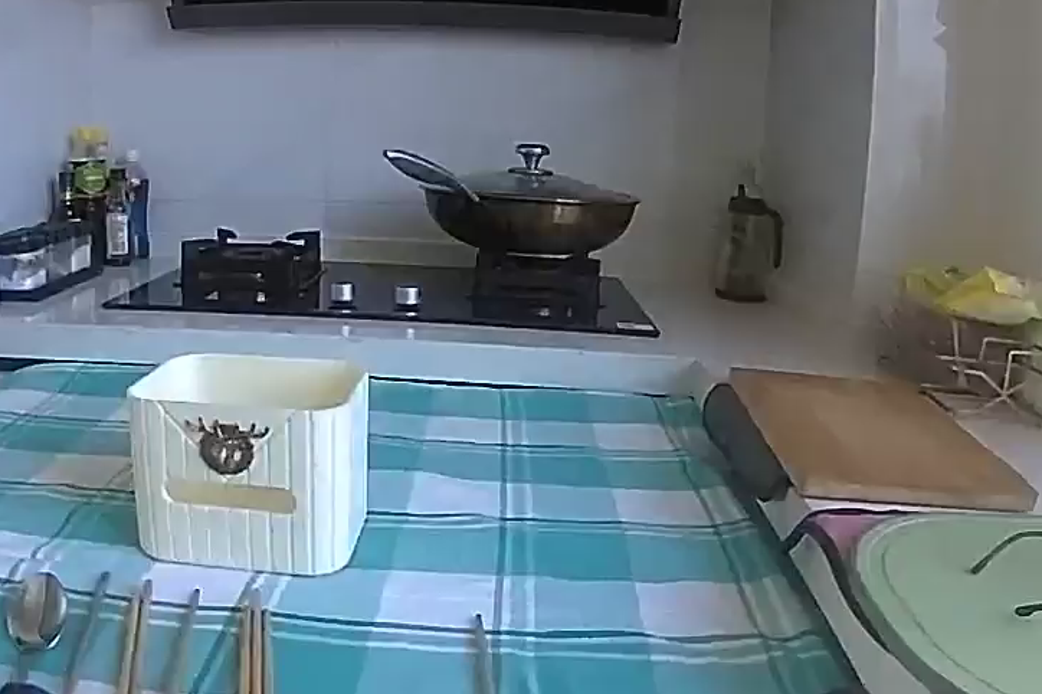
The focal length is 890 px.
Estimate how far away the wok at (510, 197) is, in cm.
125.9
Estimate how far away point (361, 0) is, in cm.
136.2
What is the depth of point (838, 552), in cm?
53.2
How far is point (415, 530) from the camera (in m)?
0.701
